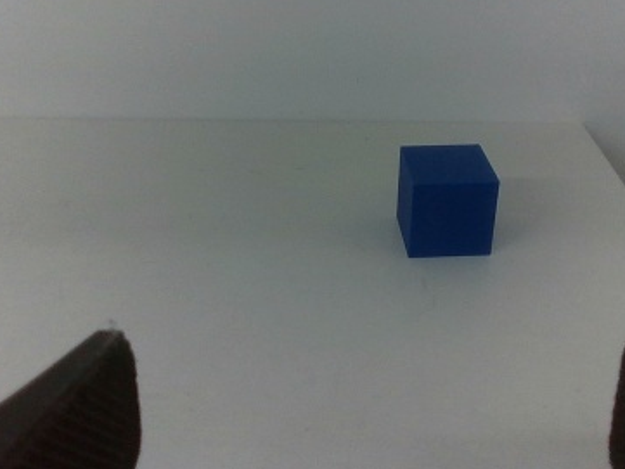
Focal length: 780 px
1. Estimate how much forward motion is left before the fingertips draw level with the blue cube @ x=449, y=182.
12.6 in
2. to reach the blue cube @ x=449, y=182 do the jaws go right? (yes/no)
Yes
